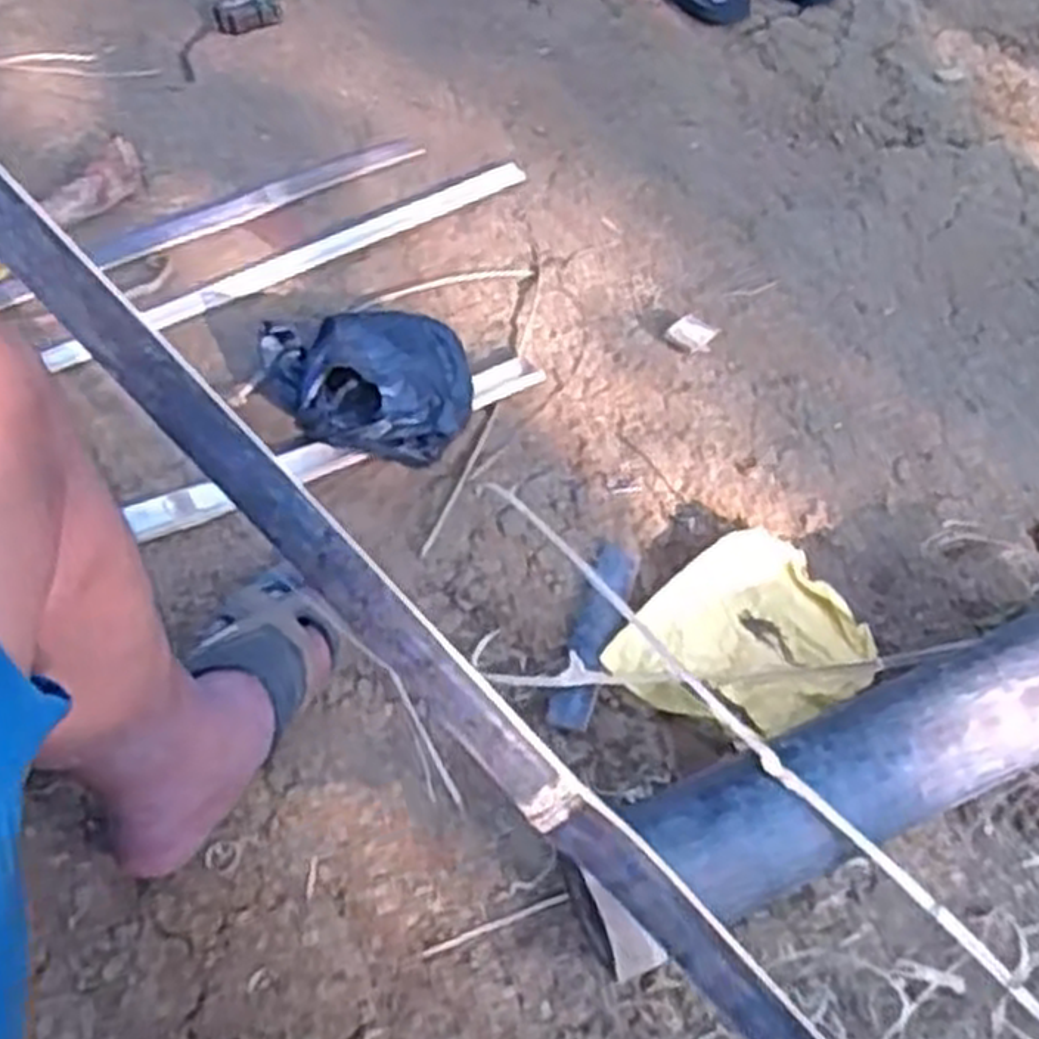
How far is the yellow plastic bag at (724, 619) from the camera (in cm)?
88.2
